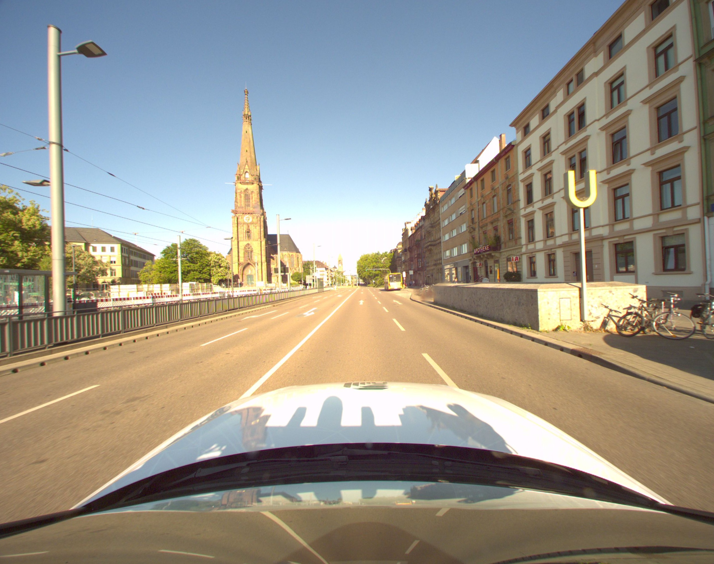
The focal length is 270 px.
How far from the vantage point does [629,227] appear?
16196mm

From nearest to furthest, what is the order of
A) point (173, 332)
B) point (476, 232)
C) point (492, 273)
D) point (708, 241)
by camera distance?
point (173, 332) → point (708, 241) → point (492, 273) → point (476, 232)

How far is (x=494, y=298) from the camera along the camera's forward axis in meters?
10.0

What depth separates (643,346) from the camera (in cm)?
579

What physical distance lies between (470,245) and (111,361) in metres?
39.9

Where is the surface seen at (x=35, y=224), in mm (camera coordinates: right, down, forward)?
(-57048, -9718, 46673)

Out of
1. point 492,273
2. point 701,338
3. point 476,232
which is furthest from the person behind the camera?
point 476,232

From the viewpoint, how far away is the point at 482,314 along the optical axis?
36.5 feet

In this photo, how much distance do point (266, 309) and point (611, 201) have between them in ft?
81.8

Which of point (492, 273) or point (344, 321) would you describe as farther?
point (492, 273)

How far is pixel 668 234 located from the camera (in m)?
14.0

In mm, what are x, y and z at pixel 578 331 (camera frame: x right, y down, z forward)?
(5977, 1397, 7377)

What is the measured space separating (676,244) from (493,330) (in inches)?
545

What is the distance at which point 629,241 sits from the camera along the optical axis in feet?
53.3

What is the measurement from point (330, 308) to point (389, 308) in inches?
151

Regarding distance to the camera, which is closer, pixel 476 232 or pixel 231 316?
pixel 231 316

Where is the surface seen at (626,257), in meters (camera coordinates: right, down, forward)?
(16.32, -1.37, 16.48)

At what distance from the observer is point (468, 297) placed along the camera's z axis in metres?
12.6

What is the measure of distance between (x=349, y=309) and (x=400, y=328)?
710 cm

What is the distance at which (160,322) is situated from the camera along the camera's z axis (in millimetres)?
10895

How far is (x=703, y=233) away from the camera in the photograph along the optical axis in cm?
1256

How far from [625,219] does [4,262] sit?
78200 mm

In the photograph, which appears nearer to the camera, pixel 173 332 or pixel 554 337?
pixel 554 337
